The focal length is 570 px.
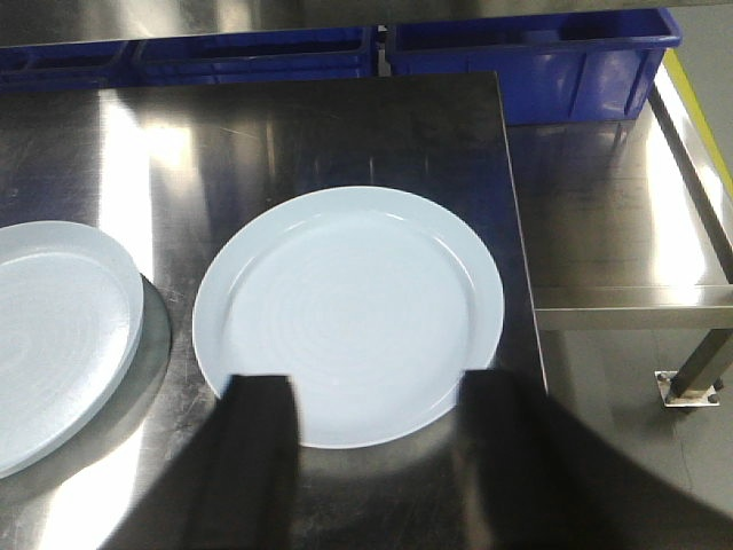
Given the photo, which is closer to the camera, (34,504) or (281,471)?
(281,471)

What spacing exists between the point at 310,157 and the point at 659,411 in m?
0.967

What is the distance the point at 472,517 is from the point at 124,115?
513 mm

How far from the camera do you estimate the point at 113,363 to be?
13.59 inches

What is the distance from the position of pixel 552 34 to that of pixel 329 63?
485mm

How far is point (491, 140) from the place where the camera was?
1.478 feet

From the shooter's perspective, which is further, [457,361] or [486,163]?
[486,163]

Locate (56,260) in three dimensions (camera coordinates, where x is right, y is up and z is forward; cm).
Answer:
(-22.0, -0.4, 40.4)

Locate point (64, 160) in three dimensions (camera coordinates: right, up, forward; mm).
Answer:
(-254, 79, 478)

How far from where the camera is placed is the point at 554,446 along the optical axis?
8.7 cm

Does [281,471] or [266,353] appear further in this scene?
[266,353]

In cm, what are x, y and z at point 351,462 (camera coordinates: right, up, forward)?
(-0.9, -10.8, 29.8)

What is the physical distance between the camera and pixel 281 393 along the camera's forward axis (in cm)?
10.0

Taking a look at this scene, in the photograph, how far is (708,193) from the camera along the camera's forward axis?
3.004ft

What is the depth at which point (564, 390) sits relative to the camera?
115.7 centimetres

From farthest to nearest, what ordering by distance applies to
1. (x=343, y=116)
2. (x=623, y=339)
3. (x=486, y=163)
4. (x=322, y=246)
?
(x=623, y=339)
(x=343, y=116)
(x=486, y=163)
(x=322, y=246)

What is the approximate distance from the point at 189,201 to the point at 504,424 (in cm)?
38.4

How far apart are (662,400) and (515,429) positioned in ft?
3.890

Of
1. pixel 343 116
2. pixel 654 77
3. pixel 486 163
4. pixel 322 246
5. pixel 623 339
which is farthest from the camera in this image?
pixel 623 339

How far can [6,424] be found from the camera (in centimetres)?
32.3

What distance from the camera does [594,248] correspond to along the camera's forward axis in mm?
890

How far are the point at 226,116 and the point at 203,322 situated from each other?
227mm

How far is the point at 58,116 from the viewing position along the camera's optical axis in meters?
0.518
